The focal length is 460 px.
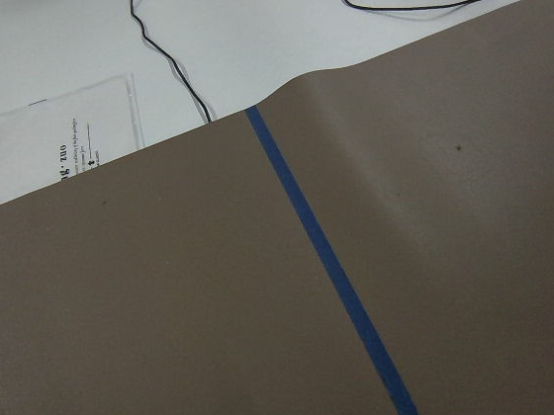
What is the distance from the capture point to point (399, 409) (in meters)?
0.244

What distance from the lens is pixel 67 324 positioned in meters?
0.301

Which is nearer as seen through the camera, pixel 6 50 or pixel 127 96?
pixel 127 96

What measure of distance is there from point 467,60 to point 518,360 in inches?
9.52

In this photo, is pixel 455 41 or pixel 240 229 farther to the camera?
pixel 455 41

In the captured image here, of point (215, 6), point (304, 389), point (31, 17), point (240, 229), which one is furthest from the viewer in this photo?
point (31, 17)

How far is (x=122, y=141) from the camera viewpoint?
532 millimetres

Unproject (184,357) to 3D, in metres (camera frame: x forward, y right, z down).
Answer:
(0.278, -0.056, 0.091)

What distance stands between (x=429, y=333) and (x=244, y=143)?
0.195 meters

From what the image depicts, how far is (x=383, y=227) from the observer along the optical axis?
305 mm

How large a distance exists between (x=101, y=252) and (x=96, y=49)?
41.8 cm

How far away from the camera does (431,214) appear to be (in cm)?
30.5

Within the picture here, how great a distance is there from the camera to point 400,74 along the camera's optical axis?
1.246 ft

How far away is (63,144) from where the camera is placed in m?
0.543

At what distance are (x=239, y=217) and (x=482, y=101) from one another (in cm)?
20.4

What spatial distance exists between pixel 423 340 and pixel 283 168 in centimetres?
15.5

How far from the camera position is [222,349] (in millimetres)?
277

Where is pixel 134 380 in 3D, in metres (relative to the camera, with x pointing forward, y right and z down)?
(0.274, -0.086, 0.104)

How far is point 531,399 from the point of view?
23.6 centimetres

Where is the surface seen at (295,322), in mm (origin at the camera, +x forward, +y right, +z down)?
(279, 11, 70)

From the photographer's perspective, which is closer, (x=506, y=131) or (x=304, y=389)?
(x=304, y=389)

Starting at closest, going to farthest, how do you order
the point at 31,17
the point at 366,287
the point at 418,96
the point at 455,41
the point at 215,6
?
1. the point at 366,287
2. the point at 418,96
3. the point at 455,41
4. the point at 215,6
5. the point at 31,17

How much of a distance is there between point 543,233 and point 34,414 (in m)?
0.330
